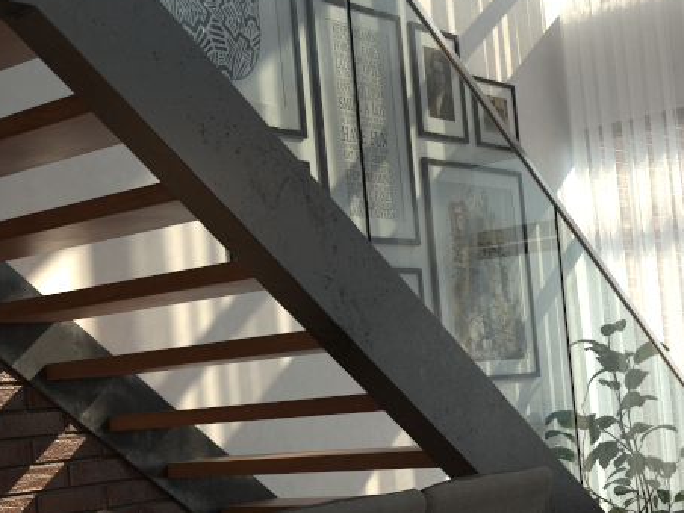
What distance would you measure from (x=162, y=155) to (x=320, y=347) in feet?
2.61

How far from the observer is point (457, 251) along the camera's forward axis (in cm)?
381

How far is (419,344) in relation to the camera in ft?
11.5

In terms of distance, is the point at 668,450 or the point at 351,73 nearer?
the point at 351,73

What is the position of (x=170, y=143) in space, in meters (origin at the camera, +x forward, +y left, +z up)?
(2.82, 0.36, 0.24)

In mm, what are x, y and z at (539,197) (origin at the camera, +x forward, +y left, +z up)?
(4251, -599, 176)

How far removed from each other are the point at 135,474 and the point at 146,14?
1.92 metres

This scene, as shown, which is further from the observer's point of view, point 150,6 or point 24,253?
point 24,253

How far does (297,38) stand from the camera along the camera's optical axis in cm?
332

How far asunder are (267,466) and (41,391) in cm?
74

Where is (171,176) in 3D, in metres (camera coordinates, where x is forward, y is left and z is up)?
(2.90, 0.37, 0.17)

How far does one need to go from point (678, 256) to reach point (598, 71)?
39.5 inches

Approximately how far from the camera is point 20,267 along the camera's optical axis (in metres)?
4.00

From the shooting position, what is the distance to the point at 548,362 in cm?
416

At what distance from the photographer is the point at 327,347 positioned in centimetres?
332

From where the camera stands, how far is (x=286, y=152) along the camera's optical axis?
3.15 meters

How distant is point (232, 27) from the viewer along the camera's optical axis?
3116mm

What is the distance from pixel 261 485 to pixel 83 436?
2.86 feet

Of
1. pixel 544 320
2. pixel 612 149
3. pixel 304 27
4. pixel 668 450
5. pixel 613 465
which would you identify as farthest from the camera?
pixel 612 149

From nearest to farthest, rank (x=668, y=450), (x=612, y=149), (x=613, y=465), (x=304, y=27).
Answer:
(x=304, y=27), (x=613, y=465), (x=668, y=450), (x=612, y=149)

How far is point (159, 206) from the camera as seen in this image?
3.11 metres

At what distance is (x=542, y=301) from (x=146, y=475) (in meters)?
1.37

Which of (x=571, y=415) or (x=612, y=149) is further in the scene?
(x=612, y=149)
